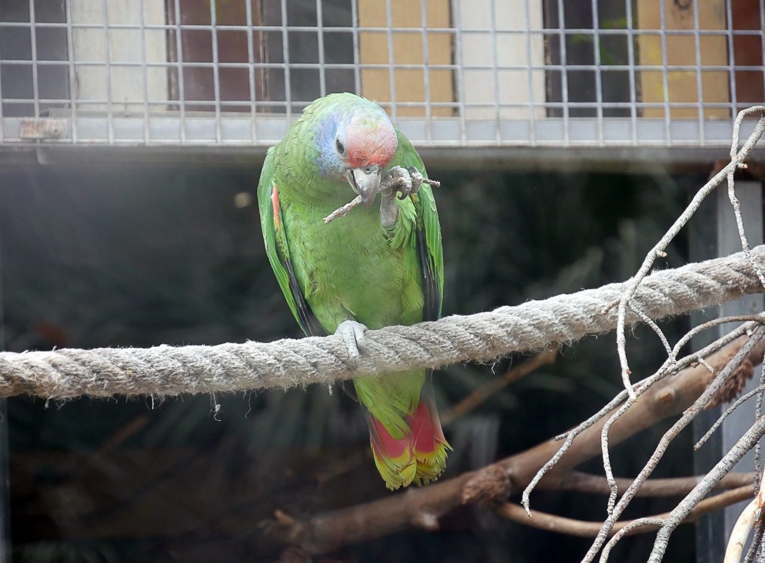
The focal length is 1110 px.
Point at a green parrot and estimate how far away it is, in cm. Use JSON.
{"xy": [362, 262], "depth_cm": 85.9}
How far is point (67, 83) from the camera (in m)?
0.883
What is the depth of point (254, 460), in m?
1.134
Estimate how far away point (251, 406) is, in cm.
112.6
